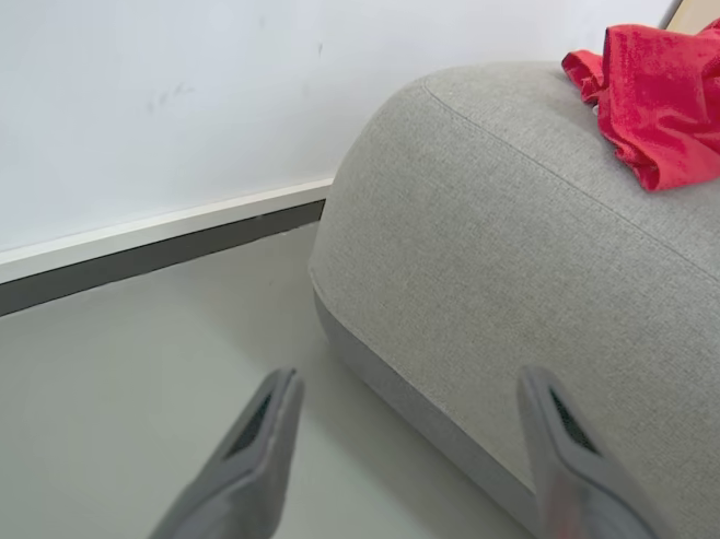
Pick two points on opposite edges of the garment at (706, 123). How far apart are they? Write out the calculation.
Physical size ≈ 10.2 cm
Edge pixels: (699, 34), (711, 178)
Apparent size = √((711 − 699)² + (178 − 34)²) = 144 px
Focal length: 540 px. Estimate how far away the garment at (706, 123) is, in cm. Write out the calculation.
Distance from the camera = focal length × physical size ÷ apparent size = 540 × 10.2 ÷ 144 = 38.2 cm
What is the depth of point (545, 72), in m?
0.467
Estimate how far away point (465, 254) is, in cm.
40.7
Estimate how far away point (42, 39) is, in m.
0.399
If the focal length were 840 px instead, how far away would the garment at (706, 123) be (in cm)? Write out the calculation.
Distance from the camera = focal length × physical size ÷ apparent size = 840 × 10.2 ÷ 144 = 59.5 cm
